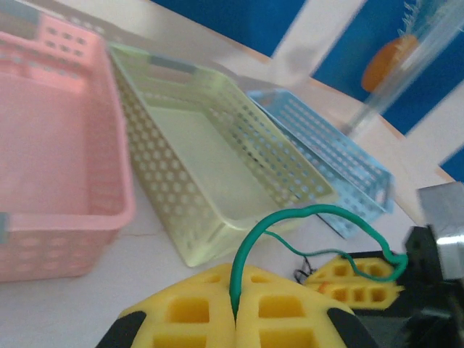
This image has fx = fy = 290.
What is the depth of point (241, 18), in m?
0.493
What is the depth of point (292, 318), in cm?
6.1
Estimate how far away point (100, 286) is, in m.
0.219
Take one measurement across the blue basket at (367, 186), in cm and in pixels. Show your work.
Actual span ≈ 28.9 cm
Opposite edges: (250, 91), (390, 212)
Apparent span = sqrt((390 - 250)^2 + (212 - 91)^2) = 185 px
